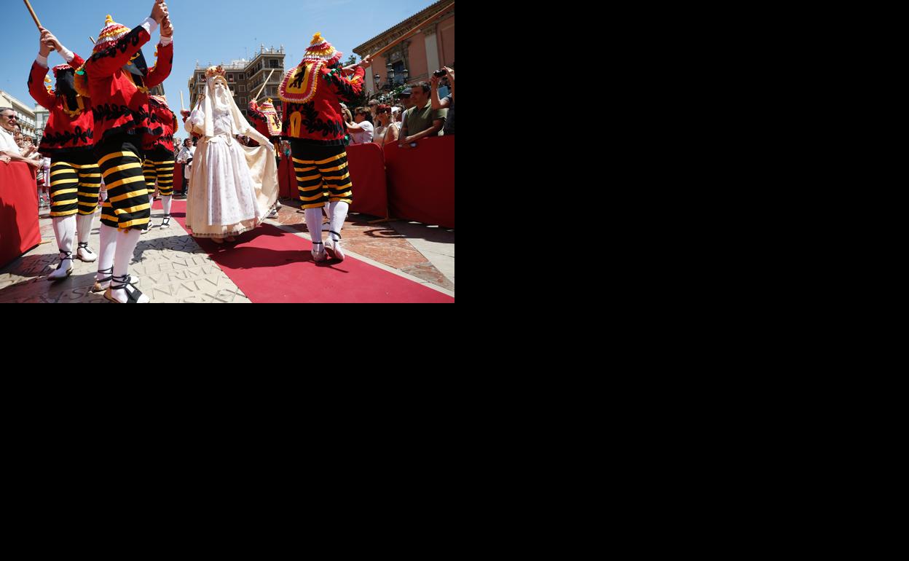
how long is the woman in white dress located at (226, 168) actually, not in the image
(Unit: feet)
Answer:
5.5 ft
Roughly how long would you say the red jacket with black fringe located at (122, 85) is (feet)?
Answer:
2.5 ft
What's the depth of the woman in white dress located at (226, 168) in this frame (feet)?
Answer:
15.0 ft
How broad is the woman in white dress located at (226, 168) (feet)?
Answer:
2.7 ft
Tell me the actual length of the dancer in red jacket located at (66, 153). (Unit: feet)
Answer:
6.3 ft
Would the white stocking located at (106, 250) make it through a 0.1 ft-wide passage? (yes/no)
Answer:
No
